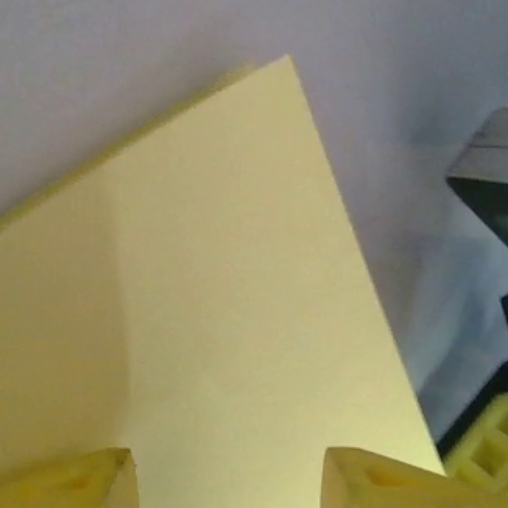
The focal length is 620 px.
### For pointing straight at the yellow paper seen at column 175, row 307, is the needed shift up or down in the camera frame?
Up.

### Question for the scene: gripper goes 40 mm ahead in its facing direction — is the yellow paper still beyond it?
No.

